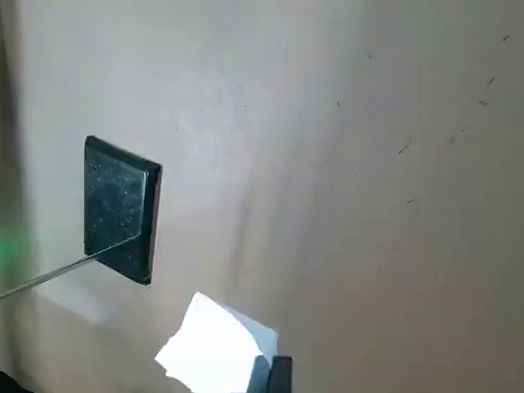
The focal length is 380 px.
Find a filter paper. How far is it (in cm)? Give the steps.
Location: (216, 345)
Endpoints: (192, 392), (242, 314)
Apparent size = sqrt((242 - 192)**2 + (392 - 314)**2) = 93 px
Actual size ~ 4.1 cm
Depth = focal length * actual size / apparent size = 380 * 4.1 / 93 = 16.8 cm
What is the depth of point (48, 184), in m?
0.647
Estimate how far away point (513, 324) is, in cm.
42.1
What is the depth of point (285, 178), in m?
0.470
